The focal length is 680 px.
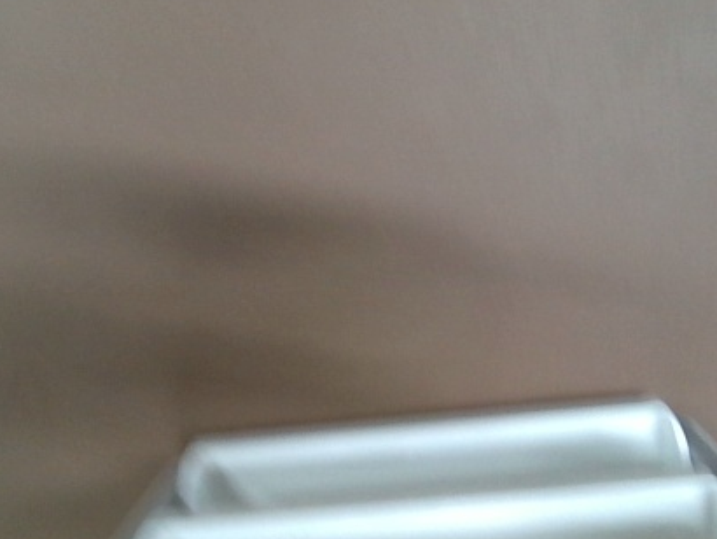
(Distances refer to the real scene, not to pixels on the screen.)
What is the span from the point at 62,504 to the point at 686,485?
34.3 centimetres

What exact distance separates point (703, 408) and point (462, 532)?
0.162 m

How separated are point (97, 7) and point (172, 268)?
130 millimetres

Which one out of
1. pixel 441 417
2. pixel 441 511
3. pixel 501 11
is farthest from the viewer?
pixel 441 417

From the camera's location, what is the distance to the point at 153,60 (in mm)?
338

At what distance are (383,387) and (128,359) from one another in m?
0.143

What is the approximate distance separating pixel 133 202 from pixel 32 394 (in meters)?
0.131

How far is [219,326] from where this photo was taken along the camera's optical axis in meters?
0.366

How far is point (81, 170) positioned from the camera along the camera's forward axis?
35.2 centimetres

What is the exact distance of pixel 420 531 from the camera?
0.293m

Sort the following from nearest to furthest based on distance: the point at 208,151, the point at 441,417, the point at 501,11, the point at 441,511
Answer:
1. the point at 441,511
2. the point at 501,11
3. the point at 208,151
4. the point at 441,417

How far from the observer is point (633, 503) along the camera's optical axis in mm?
281

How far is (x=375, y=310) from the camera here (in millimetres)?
359

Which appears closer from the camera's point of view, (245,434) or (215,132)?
(215,132)

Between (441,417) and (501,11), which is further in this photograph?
(441,417)

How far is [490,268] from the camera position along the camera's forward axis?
35.0 cm

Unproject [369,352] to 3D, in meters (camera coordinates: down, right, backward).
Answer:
(0.045, 0.006, -0.364)

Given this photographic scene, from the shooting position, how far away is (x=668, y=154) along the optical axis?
13.09 inches

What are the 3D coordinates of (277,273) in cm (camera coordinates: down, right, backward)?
(0.3, -4.3, -35.8)

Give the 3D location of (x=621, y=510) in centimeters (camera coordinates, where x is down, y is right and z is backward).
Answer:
(10.3, 11.3, -28.1)

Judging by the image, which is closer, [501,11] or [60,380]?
[501,11]

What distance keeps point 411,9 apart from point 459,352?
17.1 centimetres

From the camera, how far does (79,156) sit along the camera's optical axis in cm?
35.1
